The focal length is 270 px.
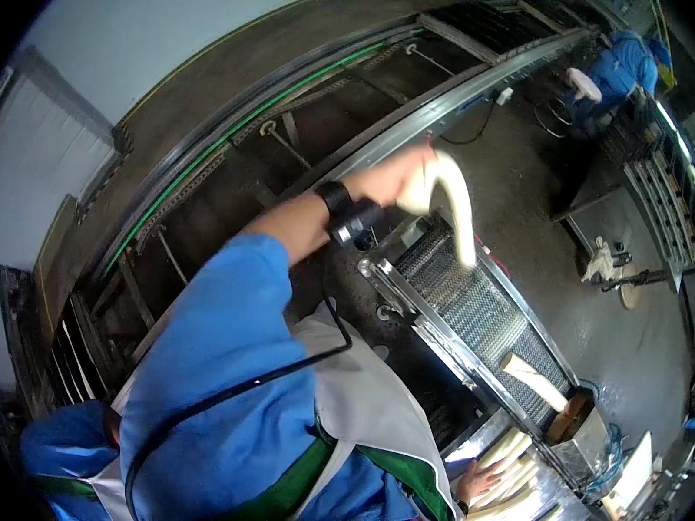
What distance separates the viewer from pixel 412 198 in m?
0.389

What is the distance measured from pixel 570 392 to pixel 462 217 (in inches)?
26.14

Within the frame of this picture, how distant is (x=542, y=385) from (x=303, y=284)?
1.142 metres

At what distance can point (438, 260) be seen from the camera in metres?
0.622

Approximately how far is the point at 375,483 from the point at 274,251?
251mm

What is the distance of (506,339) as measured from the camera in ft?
1.890

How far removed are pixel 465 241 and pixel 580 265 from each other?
1.623 m

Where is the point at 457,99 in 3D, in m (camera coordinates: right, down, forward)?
(0.340, -0.512, 0.678)

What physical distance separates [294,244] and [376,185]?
144 millimetres

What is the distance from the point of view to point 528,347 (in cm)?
57.2

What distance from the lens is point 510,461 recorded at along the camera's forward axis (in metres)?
0.480

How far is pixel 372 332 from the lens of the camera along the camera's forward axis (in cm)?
140.6

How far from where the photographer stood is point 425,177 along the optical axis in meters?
0.387

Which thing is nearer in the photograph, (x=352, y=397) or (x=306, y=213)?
(x=352, y=397)

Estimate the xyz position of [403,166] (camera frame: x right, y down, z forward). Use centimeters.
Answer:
(8.4, -14.2, 38.0)

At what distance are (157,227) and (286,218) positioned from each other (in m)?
0.771

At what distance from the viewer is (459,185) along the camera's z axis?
0.464 metres

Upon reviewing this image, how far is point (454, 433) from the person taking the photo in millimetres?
727

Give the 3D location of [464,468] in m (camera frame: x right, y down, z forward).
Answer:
(0.300, 0.554, 0.496)
